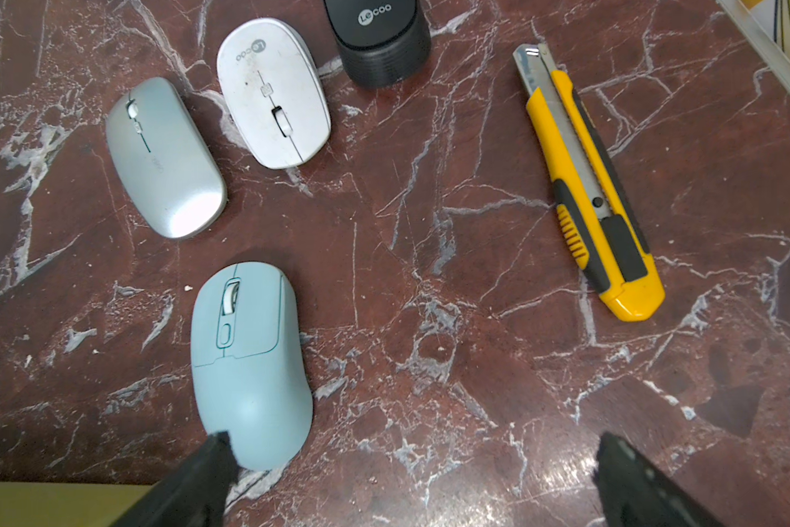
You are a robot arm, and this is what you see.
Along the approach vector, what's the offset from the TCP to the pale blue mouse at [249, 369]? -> Around 0.085 m to go.
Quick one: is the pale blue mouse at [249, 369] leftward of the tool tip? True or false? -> True.
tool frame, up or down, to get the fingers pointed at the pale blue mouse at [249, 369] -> You'd move down.
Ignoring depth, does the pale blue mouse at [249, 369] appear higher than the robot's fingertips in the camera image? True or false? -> True.
